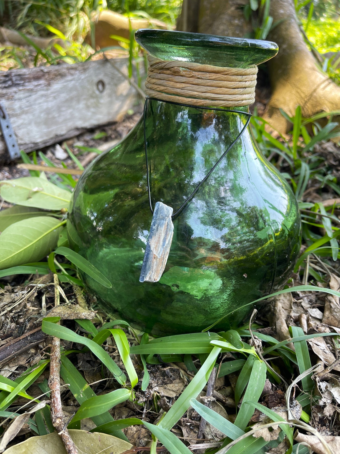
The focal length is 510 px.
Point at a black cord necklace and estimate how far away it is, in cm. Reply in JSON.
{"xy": [166, 212], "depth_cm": 35.0}
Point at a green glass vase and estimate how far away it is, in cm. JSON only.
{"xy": [208, 227], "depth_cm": 35.8}
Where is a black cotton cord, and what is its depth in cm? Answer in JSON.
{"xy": [210, 169], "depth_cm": 37.1}
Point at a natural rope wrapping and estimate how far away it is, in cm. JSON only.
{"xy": [200, 84], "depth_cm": 34.8}
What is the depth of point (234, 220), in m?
0.37
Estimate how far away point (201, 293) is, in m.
0.36
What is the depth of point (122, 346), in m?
0.36
